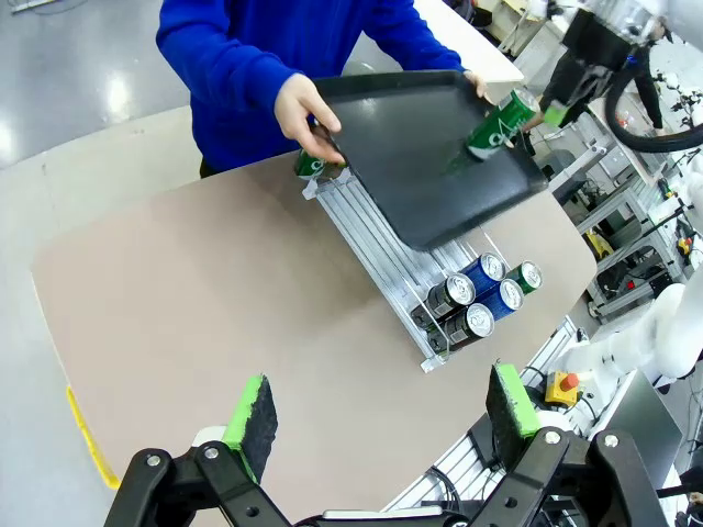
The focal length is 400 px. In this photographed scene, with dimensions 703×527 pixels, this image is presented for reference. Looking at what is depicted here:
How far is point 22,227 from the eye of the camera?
1.215 m

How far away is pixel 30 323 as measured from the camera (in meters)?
1.102

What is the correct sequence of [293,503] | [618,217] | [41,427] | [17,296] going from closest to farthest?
[293,503]
[41,427]
[17,296]
[618,217]

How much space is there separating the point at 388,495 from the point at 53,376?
1221 mm

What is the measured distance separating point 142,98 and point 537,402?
2.108 m

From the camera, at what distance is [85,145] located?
147.3 cm

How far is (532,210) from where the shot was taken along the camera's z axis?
3.151 ft

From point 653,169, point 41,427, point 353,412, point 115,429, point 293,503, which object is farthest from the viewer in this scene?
point 653,169

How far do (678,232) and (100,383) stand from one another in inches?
111.37

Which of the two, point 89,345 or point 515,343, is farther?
point 515,343

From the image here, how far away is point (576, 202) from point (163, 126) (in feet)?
9.015

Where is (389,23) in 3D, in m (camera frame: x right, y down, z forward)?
(0.080, -0.512, 0.723)

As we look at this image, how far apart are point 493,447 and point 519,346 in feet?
0.776

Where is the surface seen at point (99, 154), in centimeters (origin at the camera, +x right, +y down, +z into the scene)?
(-112.6, -51.3, 148.7)

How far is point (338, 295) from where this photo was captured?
63.3 cm

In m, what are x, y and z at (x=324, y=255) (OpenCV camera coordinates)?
(-0.043, -0.022, 0.655)

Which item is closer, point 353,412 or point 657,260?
point 353,412

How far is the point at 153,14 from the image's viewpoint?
2.009 metres

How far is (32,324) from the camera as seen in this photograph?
1.105 m

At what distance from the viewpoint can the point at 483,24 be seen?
3.408 metres

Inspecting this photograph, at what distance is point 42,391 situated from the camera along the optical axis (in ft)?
3.385

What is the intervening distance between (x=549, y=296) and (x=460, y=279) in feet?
1.303

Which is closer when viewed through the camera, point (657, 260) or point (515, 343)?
point (515, 343)
